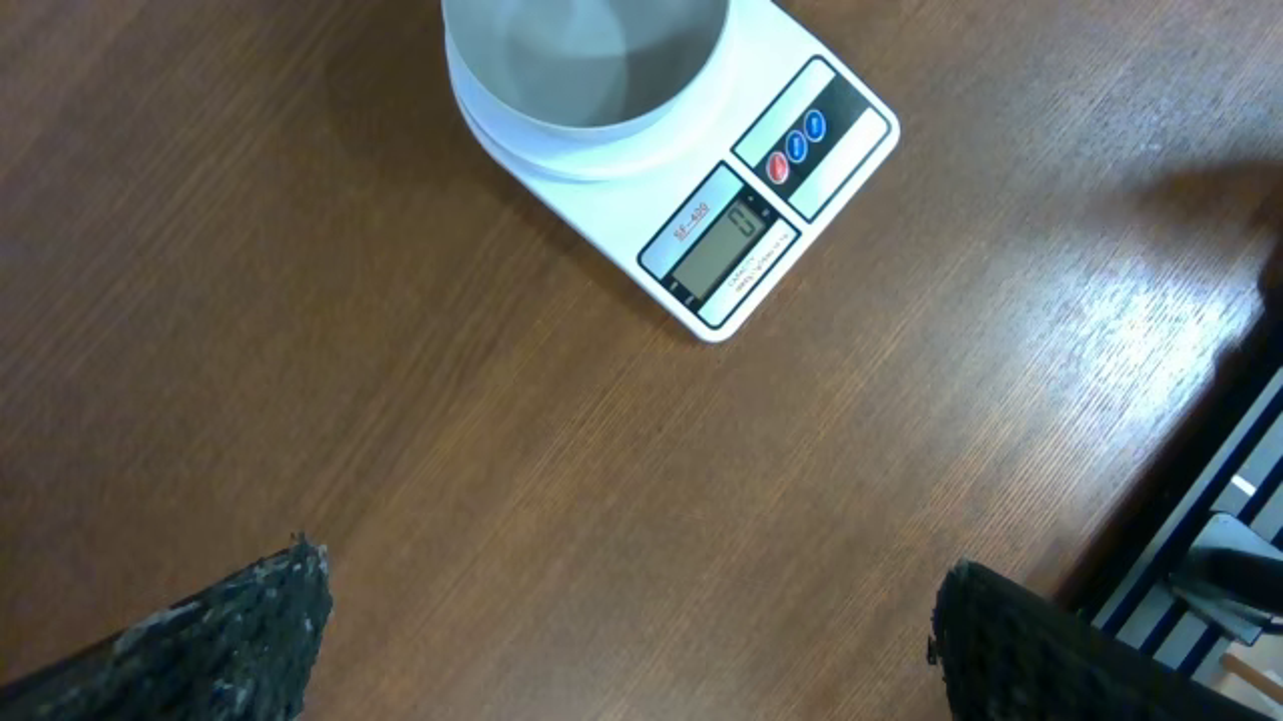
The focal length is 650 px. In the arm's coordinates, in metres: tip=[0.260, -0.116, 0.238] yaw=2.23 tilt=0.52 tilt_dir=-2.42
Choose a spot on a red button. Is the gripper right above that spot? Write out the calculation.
Red button: pixel (776, 167)
Spot straight below the gripper: (658, 457)
Error right in the image ~ 0.059 m
Error up in the image ~ 0.148 m
Image right, in the arm's axes = (cos(yaw), sin(yaw)) = (cos(2.23), sin(2.23)) = (-0.612, 0.790)
Image up, in the arm's axes = (-sin(yaw), cos(yaw)) = (-0.790, -0.612)
Move = error right * image right + error up * image up = 0.059 * (-0.612, 0.790) + 0.148 * (-0.790, -0.612) = (-0.153, -0.044) m
New position = tip + move = (0.260, -0.116) + (-0.153, -0.044) = (0.107, -0.160) m
Length of the move = sqrt((-0.153)**2 + (-0.044)**2) = 0.159 m
Lined up (within 0.02 m)? 0.159 >= 0.02, so no
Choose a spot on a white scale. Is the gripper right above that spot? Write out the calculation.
White scale: pixel (706, 197)
Spot straight below the gripper: (658, 457)
Error right in the image ~ 0.023 m
Error up in the image ~ 0.131 m
Image right, in the arm's axes = (cos(yaw), sin(yaw)) = (cos(2.23), sin(2.23)) = (-0.612, 0.790)
Image up, in the arm's axes = (-sin(yaw), cos(yaw)) = (-0.790, -0.612)
Move = error right * image right + error up * image up = 0.023 * (-0.612, 0.790) + 0.131 * (-0.790, -0.612) = (-0.118, -0.062) m
New position = tip + move = (0.260, -0.116) + (-0.118, -0.062) = (0.142, -0.178) m
Length of the move = sqrt((-0.118)**2 + (-0.062)**2) = 0.133 m
Lined up (within 0.02 m)? 0.133 >= 0.02, so no
